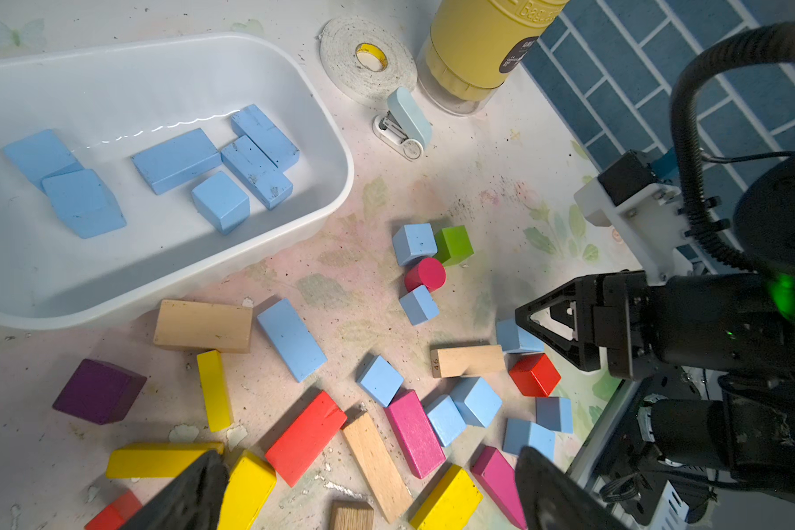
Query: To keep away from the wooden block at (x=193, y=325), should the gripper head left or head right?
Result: Right
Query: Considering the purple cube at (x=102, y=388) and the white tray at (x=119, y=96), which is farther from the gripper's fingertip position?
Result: The white tray
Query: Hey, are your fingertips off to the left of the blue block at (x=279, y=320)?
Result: No
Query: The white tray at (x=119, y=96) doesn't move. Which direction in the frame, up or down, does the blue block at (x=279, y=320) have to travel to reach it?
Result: Up
